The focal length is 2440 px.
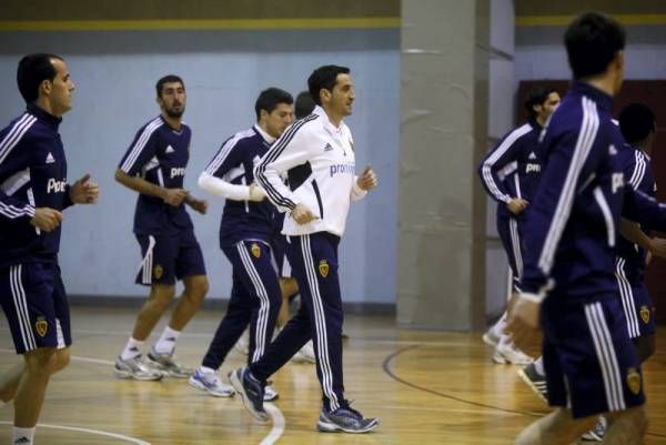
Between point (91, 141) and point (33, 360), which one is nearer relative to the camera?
point (33, 360)

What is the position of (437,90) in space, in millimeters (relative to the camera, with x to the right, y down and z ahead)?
(1043, -1314, 24250)

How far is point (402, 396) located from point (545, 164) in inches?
318

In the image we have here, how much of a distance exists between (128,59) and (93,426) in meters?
15.1

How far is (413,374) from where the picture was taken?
18.4m

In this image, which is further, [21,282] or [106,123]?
[106,123]

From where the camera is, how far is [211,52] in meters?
28.1

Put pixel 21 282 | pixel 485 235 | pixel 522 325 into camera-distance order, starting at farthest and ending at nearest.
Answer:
pixel 485 235
pixel 21 282
pixel 522 325

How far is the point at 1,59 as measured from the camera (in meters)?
28.9

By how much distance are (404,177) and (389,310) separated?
3.38 metres

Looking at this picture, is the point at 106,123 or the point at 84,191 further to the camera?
the point at 106,123

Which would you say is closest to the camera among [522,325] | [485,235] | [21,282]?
[522,325]

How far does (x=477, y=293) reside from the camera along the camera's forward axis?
2470 centimetres

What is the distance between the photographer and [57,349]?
36.2 ft

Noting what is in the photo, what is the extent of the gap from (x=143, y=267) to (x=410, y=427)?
13.5 feet

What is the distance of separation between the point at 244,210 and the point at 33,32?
43.7 ft

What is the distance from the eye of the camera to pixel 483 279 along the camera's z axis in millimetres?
24906

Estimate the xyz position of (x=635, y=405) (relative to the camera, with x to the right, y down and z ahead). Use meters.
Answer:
(1.00, 0.61, 8.07)

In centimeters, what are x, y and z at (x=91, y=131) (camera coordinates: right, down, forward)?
(-282, -106, 2847)

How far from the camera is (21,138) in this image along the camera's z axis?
431 inches

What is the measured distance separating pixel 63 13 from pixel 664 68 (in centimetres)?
718

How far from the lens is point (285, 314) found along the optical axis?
799 inches

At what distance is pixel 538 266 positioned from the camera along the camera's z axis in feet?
25.3
